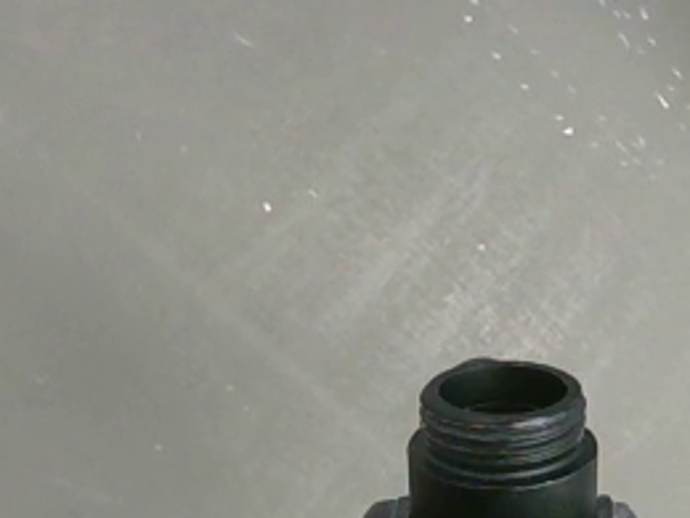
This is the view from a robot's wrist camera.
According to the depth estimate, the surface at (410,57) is 0.364 metres from the camera.
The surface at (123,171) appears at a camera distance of 0.336 metres.
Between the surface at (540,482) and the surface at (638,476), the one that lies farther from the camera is the surface at (638,476).
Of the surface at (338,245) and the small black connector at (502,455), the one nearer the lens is the small black connector at (502,455).
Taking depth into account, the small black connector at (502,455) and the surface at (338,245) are 0.231 metres apart.
